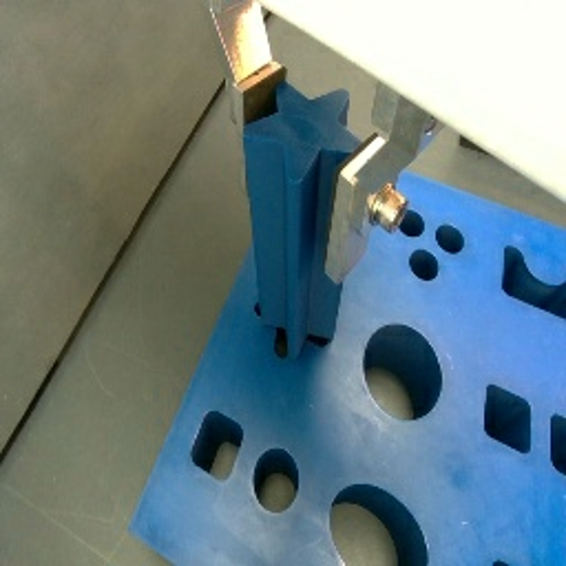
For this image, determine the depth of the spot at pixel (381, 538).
That's 20.4cm.
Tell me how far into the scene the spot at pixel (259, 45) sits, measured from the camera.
Looks like 13.0cm.
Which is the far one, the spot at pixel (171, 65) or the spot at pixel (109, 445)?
The more distant is the spot at pixel (171, 65).
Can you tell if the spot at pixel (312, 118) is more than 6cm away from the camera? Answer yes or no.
yes
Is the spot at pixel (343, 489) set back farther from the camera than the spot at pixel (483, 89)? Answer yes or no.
yes
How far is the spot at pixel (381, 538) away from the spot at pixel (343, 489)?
Estimated: 5.7cm.
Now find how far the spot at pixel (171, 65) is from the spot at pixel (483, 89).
Roughly 32.8cm in a straight line.
